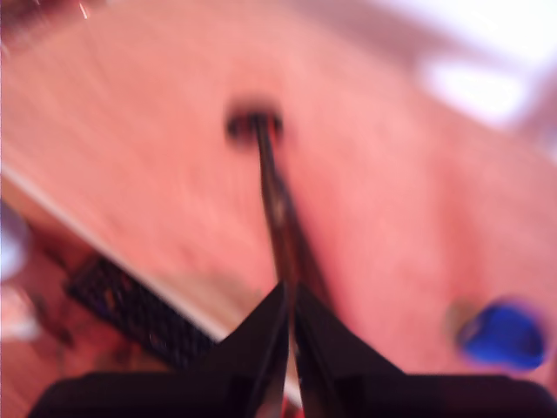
Q: What's the z-distance of the surface at <195, 282> from the camera, in inches? Just the number.
A: 9.7
Q: Between the surface at <212, 340> and the surface at <537, 113>, what's the distance, in inches? Just the number.
A: 16.3
Q: Am I right that the surface at <537, 113> is closer to the camera than the surface at <212, 340>, or not? Return a boolean.
A: false
Q: I want to know how far the surface at <3, 141> is from the camera. [inches] Just the number.
A: 10.9
